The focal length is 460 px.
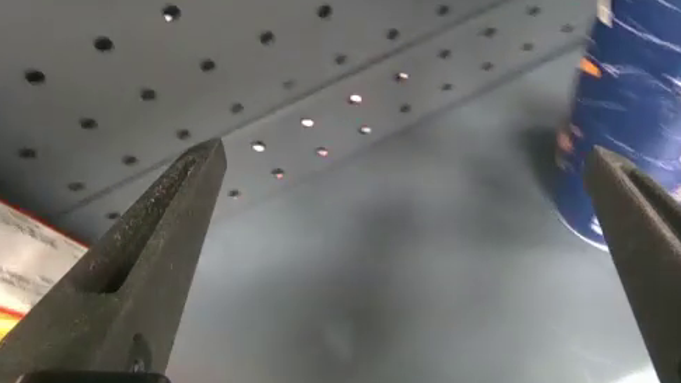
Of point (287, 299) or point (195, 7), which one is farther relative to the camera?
point (287, 299)

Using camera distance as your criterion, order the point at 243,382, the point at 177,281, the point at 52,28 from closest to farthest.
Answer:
the point at 177,281, the point at 52,28, the point at 243,382

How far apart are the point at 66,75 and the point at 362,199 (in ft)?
0.434

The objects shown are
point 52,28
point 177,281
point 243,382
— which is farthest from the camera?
point 243,382

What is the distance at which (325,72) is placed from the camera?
0.198 meters

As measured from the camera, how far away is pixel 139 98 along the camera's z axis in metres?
0.175

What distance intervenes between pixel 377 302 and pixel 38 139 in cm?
14.6

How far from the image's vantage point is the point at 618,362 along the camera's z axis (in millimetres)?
168

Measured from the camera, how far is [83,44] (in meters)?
0.152

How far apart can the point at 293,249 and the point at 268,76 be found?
0.083 metres

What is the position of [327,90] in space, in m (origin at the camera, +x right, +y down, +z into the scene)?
(-0.005, -0.045, 0.206)

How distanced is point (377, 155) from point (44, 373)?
0.189m

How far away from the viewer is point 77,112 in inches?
6.68

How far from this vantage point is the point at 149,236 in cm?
9.4

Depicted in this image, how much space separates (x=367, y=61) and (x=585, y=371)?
15.4cm

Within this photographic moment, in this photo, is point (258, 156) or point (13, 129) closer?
point (13, 129)

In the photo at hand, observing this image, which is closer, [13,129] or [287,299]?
[13,129]

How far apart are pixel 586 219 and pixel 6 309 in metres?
0.218

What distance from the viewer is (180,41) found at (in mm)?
164

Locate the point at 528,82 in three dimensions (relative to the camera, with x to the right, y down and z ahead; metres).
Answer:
(0.103, -0.060, 0.243)

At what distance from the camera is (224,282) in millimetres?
222

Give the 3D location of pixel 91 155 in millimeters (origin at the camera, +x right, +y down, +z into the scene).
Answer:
(-97, -14, 185)

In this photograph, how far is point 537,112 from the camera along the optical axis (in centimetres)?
23.2
